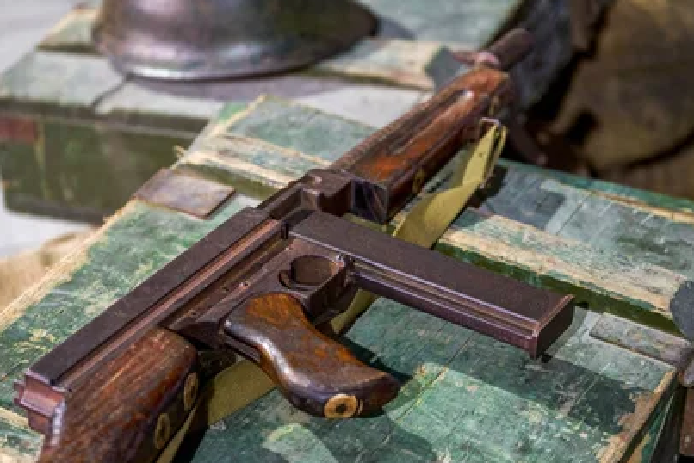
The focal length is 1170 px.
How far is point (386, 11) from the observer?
8.33ft

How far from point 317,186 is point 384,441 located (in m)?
0.34

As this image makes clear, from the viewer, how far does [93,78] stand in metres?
2.23

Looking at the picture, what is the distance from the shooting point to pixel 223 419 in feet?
4.13

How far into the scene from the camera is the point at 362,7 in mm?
2463

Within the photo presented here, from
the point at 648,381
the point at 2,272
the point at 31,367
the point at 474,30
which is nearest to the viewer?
the point at 31,367

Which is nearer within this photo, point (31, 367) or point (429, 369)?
point (31, 367)

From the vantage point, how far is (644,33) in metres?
3.25

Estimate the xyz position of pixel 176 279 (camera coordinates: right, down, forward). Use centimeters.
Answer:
(-18, 5, 122)

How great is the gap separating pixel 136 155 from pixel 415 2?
2.54ft

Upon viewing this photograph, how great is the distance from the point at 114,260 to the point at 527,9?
1.40m

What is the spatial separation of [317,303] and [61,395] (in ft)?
0.98

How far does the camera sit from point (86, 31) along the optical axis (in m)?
2.42

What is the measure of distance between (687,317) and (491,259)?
250 mm

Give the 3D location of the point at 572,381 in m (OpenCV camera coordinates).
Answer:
(0.25, 0.17, 1.32)

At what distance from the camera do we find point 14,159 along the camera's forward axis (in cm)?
226

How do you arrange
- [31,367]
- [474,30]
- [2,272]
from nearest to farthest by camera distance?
[31,367], [2,272], [474,30]

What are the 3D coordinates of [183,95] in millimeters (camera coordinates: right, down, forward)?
(-301, -250, 2153)

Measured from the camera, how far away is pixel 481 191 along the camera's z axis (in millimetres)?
1671

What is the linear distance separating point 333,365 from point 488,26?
1.43 metres

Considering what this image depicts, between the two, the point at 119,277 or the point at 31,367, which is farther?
the point at 119,277

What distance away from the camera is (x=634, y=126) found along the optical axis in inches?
132
